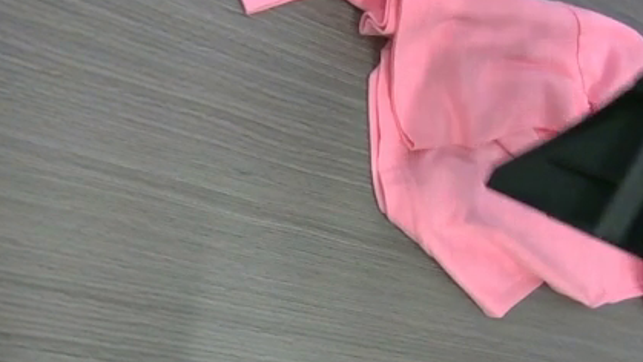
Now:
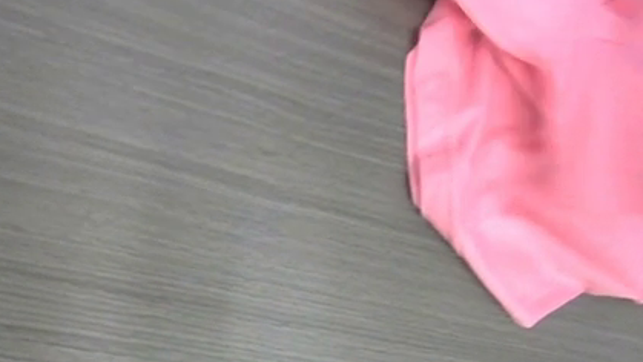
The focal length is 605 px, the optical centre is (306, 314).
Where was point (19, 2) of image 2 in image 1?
[16, 38]
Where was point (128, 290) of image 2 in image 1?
[117, 299]
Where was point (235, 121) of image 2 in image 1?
[214, 144]
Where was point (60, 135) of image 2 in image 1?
[53, 157]
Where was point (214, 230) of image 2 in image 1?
[196, 243]
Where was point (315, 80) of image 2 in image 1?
[285, 108]
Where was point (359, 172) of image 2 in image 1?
[329, 190]
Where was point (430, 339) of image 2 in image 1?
[401, 344]
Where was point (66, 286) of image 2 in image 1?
[59, 295]
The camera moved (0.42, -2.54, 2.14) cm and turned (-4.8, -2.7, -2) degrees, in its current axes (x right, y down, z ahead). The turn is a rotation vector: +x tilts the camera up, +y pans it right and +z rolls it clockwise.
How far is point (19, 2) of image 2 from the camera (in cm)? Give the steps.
In image 1: (16, 38)
Lens distortion: small
Corrected for the turn = (16, 38) rotated by (4.8, 2.7, 2) degrees = (49, -29)
Disparity in y = -29 - 2 = -31 px
Pixels from centre = -29 - 314 = -343 px
Depth = (focal length * move down - pixels from centre * move ahead) / disparity = (605 * (-2.54) - (-343) * 2.14) / (-31) = (-1536.7 - (-734.02)) / (-31) = -802.68 / (-31) = 25.9 cm
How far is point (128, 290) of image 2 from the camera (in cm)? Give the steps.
In image 1: (117, 299)
Lens distortion: small
Corrected for the turn = (117, 299) rotated by (4.8, 2.7, 2) degrees = (148, 243)
Disparity in y = 243 - 290 = -47 px
Pixels from centre = 243 - 314 = -71 px
Depth = (focal length * move down - pixels from centre * move ahead) / disparity = (605 * (-2.54) - (-71) * 2.14) / (-47) = (-1536.7 - (-151.94)) / (-47) = -1384.76 / (-47) = 29.5 cm
